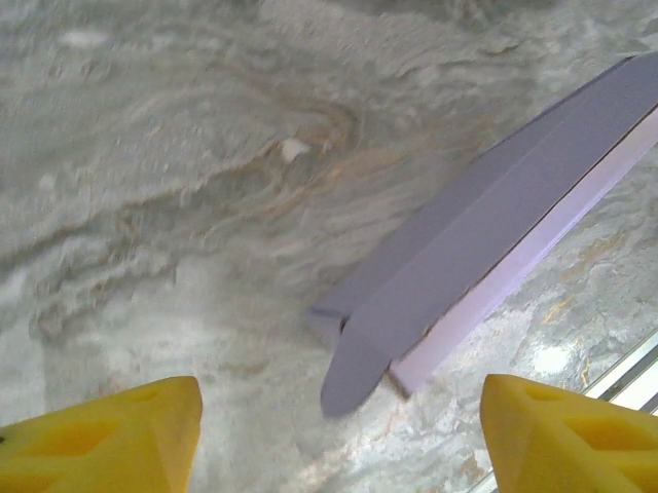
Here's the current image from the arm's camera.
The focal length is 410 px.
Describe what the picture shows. A long, narrow greyish-lavender box with an open end flap lies on a grey, marble-patterned surface, with two yellow gripper fingers at the bottom edge.
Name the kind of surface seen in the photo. Grey marble-patterned surface with brown veins
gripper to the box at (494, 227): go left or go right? Right
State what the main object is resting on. The long greyish-lavender box is on the marble-patterned surface.
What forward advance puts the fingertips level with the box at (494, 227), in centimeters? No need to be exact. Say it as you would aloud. Nine centimetres
